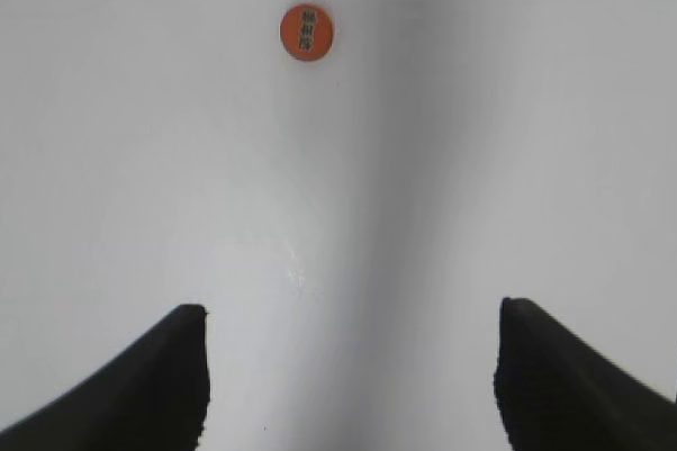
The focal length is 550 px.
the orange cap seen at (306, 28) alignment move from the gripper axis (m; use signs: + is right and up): -0.022, 0.050
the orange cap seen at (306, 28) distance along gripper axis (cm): 20.6
